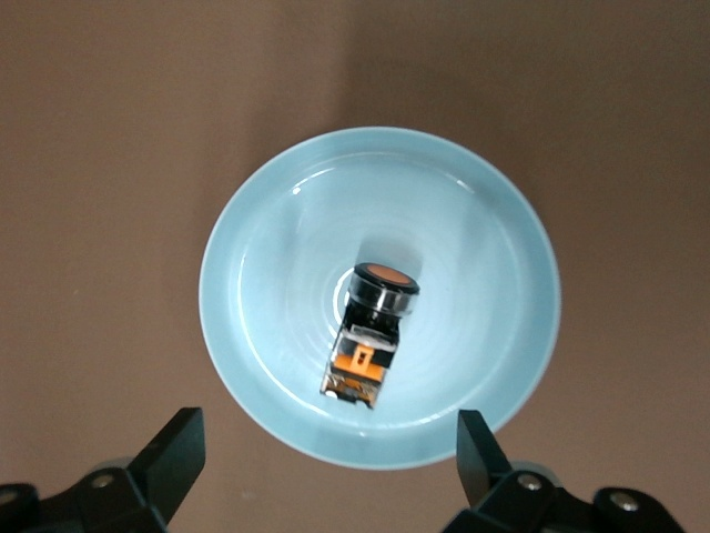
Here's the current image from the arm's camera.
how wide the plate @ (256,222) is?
That'd be about 0.184 m.
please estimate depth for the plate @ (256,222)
Around 0.225 m.
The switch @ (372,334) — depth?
Roughly 0.207 m from the viewpoint.
